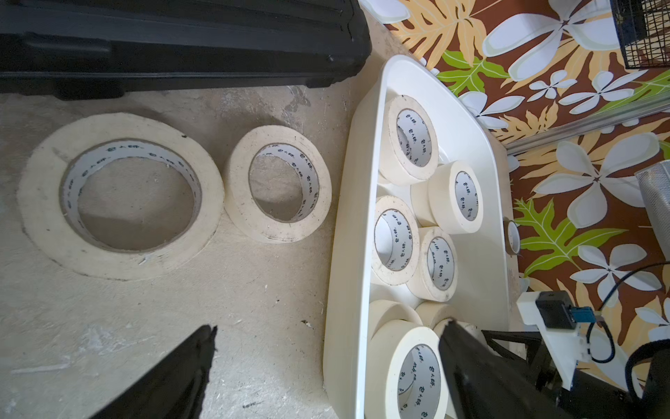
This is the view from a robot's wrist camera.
<question>Moving the masking-tape roll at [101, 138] away from the photo's centre by pushing: which side is the pusher on, right or left? Format: JSON</question>
<answer>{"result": "right"}</answer>
<question>If the photo were rotated 360 degrees, which side would the masking-tape roll end up on, right or left? Format: JSON</question>
<answer>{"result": "left"}</answer>
